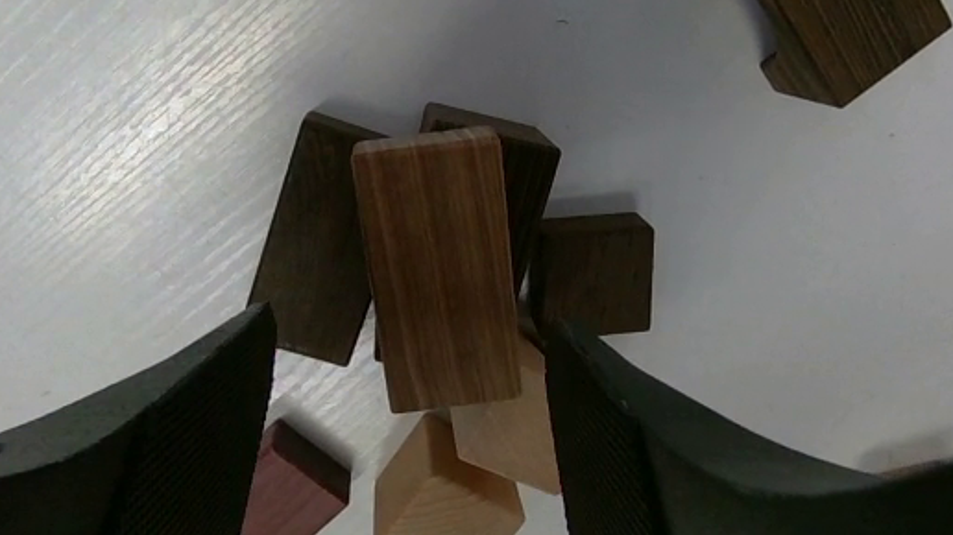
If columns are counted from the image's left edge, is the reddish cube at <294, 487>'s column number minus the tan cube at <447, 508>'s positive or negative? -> negative
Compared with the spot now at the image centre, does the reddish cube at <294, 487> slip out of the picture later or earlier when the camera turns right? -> earlier
